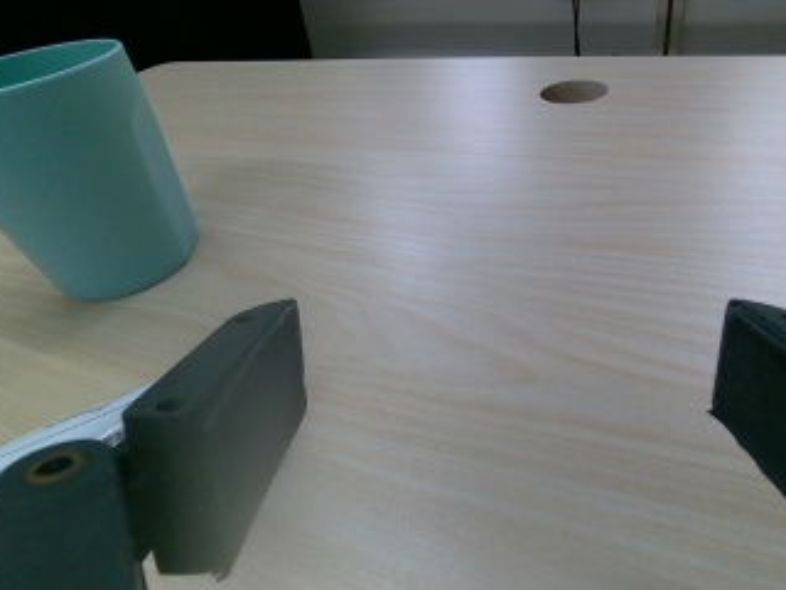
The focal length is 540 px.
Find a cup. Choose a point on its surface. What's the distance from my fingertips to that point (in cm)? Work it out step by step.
Where the fingertips would meet: pixel (505, 325), depth ~ 11.2 cm
Cup: pixel (57, 158), depth ~ 21.8 cm
Forward = object depth - fingertip depth = 21.8 - 11.2 = 10.6 cm
Right of the fingertips ~ -17.6 cm
Down from the fingertips ~ -6.2 cm
Total distance = sqrt(forward**2 + right**2 + down**2) = sqrt(10.6**2 + (-17.6)**2 + (-6.2)**2) = 21.5 cm
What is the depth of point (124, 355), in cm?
22.3
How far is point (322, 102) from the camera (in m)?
0.453
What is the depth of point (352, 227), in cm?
27.9
